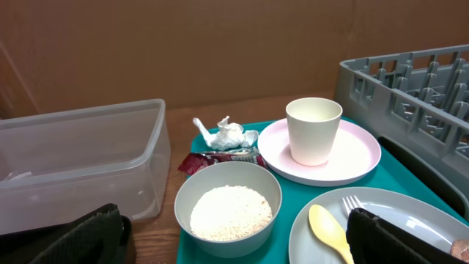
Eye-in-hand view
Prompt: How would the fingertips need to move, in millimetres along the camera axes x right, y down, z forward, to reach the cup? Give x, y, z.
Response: [120, -63, 267]

